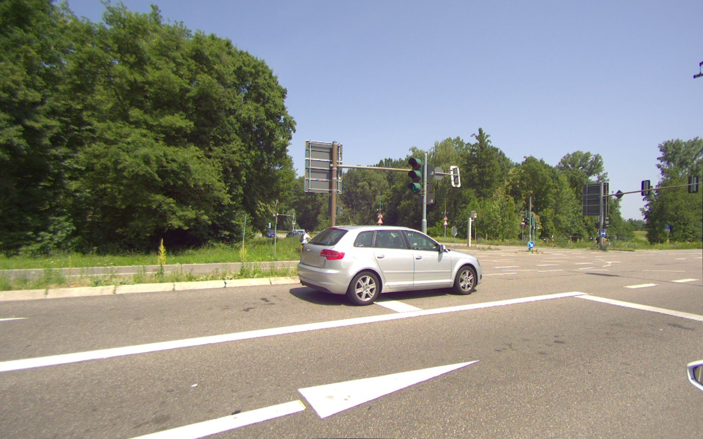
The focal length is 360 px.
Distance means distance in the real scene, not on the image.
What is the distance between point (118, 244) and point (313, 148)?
13.5 meters

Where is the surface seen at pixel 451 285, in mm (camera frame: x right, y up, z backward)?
(2059, -1304, -7653)

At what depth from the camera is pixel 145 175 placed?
19.8 m

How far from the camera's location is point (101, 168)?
2187 centimetres

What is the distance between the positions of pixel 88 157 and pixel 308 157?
441 inches

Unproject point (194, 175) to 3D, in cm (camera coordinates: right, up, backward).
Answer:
(-916, 255, -2064)

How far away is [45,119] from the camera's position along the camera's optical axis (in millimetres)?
17317

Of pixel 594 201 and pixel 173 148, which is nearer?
pixel 173 148

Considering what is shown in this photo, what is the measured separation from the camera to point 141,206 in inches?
830

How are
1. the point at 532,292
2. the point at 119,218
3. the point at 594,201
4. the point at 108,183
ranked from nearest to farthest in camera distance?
the point at 532,292
the point at 108,183
the point at 119,218
the point at 594,201

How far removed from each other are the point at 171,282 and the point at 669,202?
93.8 m

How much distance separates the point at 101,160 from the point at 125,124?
2399 mm

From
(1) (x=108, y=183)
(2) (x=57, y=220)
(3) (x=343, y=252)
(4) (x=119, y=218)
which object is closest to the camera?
(3) (x=343, y=252)

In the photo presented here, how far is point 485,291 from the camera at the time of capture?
785cm

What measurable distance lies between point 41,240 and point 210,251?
318 inches

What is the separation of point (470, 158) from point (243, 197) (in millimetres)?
57778

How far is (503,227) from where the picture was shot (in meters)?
56.3

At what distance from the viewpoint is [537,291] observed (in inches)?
314

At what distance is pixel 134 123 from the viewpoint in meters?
19.6

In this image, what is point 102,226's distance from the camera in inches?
935

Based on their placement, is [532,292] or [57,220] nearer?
[532,292]

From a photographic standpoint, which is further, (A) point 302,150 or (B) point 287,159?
(B) point 287,159

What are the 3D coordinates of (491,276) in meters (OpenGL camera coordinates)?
(3.94, -1.49, -10.37)
